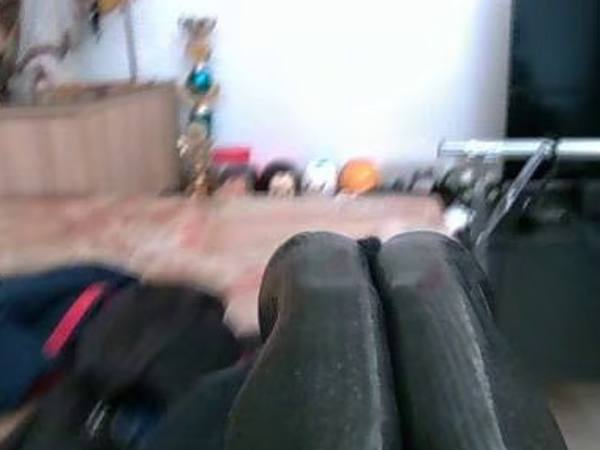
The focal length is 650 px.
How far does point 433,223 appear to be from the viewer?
89.7 centimetres

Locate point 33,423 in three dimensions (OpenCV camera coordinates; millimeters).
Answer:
(-157, 117, 381)

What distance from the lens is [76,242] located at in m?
0.833

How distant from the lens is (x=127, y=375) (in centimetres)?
38.6

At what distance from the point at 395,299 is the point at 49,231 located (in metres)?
0.875

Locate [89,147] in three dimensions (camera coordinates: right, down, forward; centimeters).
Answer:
(-36.5, -13.4, 111.6)

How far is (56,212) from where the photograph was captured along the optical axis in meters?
0.955

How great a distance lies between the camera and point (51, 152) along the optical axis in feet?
3.690

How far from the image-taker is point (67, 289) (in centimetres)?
51.6

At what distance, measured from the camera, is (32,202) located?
1.000 meters

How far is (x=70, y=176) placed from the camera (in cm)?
113.2

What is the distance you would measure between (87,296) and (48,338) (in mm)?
54

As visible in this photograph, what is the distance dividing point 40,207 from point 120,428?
2.260 ft

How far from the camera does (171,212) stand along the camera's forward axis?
0.939 meters

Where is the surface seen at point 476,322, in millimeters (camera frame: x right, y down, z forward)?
(19, 11, 70)
